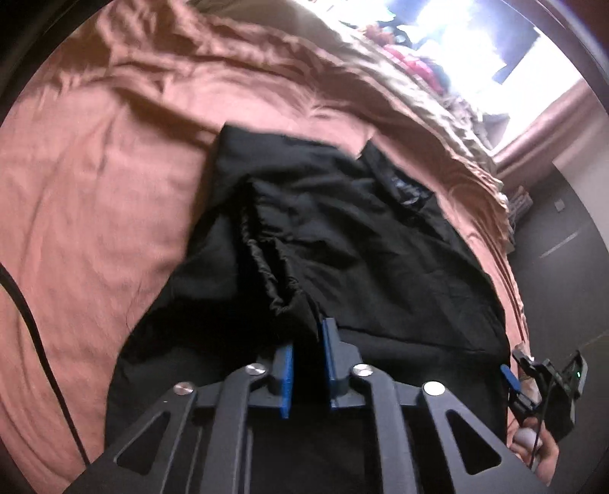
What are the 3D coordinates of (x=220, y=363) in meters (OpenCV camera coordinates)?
(-0.046, 0.054, 0.112)

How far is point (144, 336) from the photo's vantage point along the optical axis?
9.8 centimetres

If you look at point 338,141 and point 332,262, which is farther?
point 338,141

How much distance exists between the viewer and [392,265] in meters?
0.20

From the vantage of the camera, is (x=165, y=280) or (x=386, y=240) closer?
(x=165, y=280)

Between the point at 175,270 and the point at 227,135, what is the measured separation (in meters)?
0.14

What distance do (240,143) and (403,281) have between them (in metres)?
0.19

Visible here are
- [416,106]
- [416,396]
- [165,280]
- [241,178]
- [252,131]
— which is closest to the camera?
[416,396]

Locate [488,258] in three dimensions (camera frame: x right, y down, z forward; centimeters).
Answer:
(49.0, -1.4, 49.0)

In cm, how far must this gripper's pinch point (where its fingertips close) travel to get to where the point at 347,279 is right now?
5.6

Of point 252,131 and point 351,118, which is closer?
point 252,131

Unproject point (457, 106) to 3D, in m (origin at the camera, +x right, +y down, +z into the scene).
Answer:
(0.984, -1.025, 1.022)

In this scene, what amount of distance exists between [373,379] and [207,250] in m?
0.11

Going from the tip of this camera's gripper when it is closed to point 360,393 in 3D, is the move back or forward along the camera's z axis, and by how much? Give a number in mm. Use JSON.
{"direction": "back", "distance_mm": 57}

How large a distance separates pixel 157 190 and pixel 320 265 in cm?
14.1

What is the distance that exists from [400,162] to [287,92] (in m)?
0.27

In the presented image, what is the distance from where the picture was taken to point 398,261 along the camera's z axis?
0.20 metres

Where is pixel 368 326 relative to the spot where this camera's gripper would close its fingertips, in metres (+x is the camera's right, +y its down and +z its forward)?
(0.043, 0.010, 0.025)

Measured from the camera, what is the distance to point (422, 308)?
187 mm

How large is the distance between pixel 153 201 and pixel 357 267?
0.17m

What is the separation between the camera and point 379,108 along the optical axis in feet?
1.46

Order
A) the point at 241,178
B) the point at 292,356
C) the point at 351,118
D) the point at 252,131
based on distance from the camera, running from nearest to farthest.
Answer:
the point at 292,356 → the point at 241,178 → the point at 252,131 → the point at 351,118

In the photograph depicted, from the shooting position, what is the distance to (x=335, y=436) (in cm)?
12.1

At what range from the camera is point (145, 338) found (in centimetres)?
9.8

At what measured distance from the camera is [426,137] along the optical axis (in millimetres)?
484

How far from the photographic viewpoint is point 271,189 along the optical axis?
6.67 inches

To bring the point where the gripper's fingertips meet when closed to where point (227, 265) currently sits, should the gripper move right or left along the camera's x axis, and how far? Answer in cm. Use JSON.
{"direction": "left", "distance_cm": 4.4}
